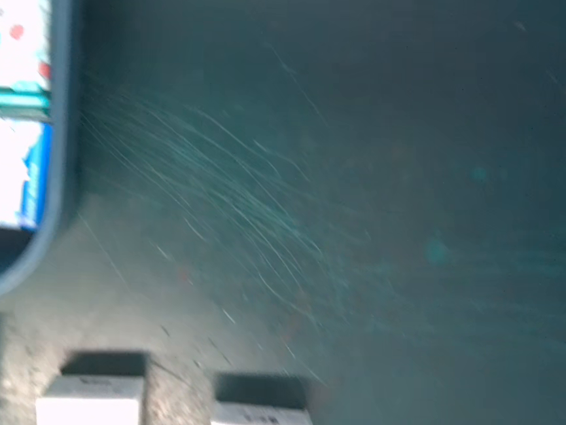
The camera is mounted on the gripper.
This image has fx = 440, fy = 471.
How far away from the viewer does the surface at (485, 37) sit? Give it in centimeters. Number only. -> 27.7
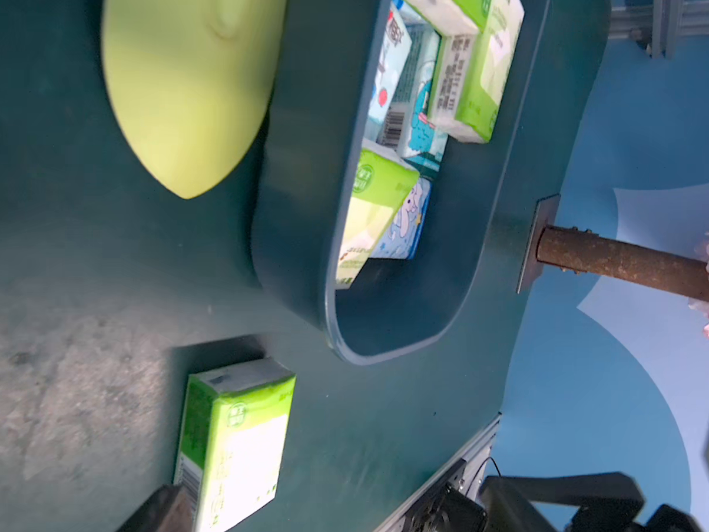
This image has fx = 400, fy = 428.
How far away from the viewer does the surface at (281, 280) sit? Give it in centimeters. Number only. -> 17.4
